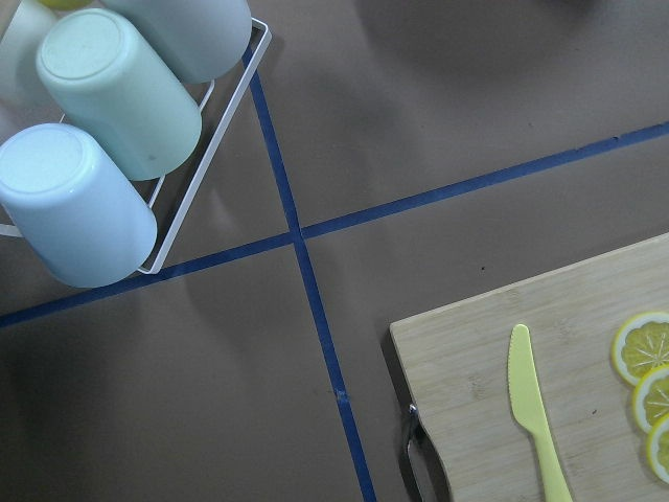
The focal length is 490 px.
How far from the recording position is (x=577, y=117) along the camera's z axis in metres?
0.388

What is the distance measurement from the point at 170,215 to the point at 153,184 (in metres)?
0.031

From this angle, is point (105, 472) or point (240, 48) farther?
point (105, 472)

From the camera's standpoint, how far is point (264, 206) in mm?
404

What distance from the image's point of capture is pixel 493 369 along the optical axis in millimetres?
369

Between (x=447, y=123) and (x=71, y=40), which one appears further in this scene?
(x=447, y=123)

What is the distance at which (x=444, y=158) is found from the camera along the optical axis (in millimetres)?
395

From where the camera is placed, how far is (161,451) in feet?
1.300

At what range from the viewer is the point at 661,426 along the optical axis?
0.353m

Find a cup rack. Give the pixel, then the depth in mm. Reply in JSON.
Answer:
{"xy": [201, 173], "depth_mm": 410}

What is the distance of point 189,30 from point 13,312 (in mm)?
293

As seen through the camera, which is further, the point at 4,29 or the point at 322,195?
the point at 322,195

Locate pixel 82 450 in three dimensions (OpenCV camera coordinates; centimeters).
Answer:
(-20.9, 16.2, 40.1)

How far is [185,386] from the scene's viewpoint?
0.399 metres

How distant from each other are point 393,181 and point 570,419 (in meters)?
0.226

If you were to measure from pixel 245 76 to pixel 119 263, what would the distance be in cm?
19.6

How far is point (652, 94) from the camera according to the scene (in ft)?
1.260

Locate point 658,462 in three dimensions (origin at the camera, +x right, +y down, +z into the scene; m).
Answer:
(0.237, 0.153, 0.353)
